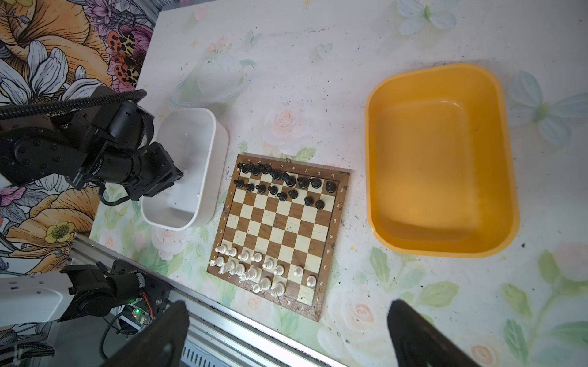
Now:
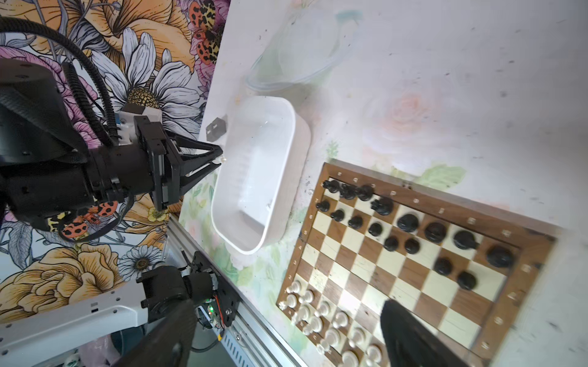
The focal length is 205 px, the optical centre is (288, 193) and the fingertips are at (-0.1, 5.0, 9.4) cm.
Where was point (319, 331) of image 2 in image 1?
[243, 273]
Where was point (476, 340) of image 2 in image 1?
[327, 235]
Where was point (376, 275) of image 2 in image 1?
[276, 219]
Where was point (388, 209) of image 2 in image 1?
[279, 176]
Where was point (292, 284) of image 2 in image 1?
[220, 247]
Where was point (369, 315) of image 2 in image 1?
[275, 247]
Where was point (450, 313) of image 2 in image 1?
[315, 226]
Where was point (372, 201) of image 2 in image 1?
[270, 173]
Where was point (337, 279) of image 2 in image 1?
[253, 231]
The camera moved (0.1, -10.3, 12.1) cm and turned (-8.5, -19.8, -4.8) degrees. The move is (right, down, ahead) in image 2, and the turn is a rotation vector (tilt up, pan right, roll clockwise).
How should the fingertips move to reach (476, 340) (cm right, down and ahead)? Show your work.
In image 1: (327, 235)
Lens distortion: small
Without the rotation = (327, 235) rotated by (8.5, 19.8, 4.8) degrees = (404, 214)
Shift in y = 214 - 340 = -126 px
Pixels from centre = 214 - 193 = 21 px
Depth = (focal length · move down - pixels from centre · move ahead) / shift = (205 · (-10.3) - 21 · 12.1) / (-126) = (-2111.5 - 254.1) / (-126) = -2365.6 / (-126) = 18.8 cm
Right of the camera ≈ 17.3 cm
Down from the camera ≈ 12.5 cm
From the fingertips = (right, down, depth) - fingertips = (17.3, 12.5, 18.8) - (-0.1, 5.0, 9.4) = (17.4, 7.5, 9.4) cm
Would closing now pinch that exact spot? no
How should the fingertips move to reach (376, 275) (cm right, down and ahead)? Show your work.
In image 1: (276, 219)
Lens distortion: small
Without the rotation = (276, 219) rotated by (8.5, 19.8, 4.8) degrees = (347, 191)
Shift in y = 191 - 275 = -84 px
Pixels from centre = 191 - 193 = -2 px
Depth = (focal length · move down - pixels from centre · move ahead) / shift = (205 · (-10.3) - (-2) · 12.1) / (-84) = (-2111.5 - (-24.2)) / (-84) = -2087.3 / (-84) = 24.8 cm
Right of the camera ≈ 10.7 cm
Down from the camera ≈ 9.2 cm
From the fingertips = (right, down, depth) - fingertips = (10.7, 9.2, 24.8) - (-0.1, 5.0, 9.4) = (10.8, 4.2, 15.4) cm
Would closing now pinch that exact spot? no
